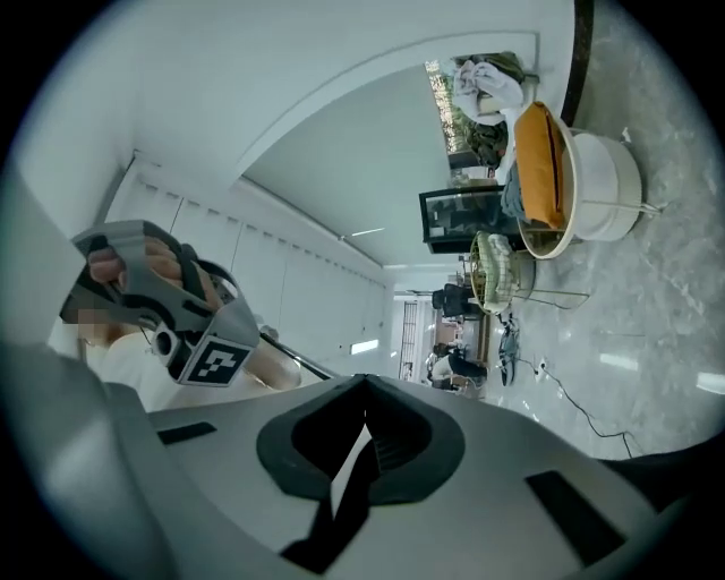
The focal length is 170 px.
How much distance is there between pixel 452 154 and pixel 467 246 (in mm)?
824

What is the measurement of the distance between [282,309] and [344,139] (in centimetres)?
219.0

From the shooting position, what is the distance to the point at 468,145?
1.008 meters

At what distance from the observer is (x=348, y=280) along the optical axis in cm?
365.7

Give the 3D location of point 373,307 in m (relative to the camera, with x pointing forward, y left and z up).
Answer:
(4.548, -0.225, -0.417)

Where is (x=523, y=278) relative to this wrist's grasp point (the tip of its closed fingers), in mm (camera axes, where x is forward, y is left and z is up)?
(674, -931, 134)

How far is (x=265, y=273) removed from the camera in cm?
211.4

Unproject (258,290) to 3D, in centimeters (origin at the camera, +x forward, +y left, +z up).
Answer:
(202.9, 138.7, 1.9)

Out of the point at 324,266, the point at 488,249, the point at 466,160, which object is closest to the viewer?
the point at 488,249

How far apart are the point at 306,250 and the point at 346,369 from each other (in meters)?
2.595

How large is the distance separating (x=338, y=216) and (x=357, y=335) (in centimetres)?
266.8

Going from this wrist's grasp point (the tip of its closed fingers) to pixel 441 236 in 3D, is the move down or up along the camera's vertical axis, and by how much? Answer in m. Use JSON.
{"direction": "up", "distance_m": 0.505}

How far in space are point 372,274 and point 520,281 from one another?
363.1 cm

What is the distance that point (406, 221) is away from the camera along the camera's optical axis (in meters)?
2.255

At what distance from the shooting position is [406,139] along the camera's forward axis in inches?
41.13

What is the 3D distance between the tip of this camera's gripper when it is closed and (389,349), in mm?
4700

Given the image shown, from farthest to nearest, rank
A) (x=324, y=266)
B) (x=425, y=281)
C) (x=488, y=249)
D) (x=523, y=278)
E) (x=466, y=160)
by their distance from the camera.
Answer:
(x=425, y=281), (x=324, y=266), (x=466, y=160), (x=488, y=249), (x=523, y=278)

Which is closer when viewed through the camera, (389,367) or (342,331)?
(342,331)

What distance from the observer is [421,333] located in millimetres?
4180

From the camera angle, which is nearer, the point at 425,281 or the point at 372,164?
the point at 372,164

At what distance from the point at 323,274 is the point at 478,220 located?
2512 mm

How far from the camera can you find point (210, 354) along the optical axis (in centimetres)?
10.2

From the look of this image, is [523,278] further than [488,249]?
No

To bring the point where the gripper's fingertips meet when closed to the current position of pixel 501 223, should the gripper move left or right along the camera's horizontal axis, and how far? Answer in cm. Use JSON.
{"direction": "right", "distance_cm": 104.9}

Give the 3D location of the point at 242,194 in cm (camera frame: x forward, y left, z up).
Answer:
(153.3, 137.4, 110.4)

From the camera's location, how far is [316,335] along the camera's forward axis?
2.906 m

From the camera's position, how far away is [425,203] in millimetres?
1255
